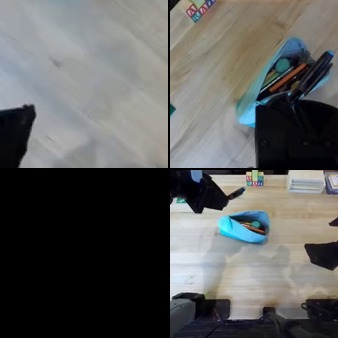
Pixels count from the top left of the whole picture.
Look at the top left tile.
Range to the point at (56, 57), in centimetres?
44.2 centimetres
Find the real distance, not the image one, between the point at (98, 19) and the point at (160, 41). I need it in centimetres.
7.0 centimetres
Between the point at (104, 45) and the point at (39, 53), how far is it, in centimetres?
6.9 centimetres
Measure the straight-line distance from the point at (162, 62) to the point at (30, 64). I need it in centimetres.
13.9 centimetres
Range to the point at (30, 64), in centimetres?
44.3 centimetres
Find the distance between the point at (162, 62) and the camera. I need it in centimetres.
43.6 centimetres
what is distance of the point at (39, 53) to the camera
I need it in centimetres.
44.4 centimetres
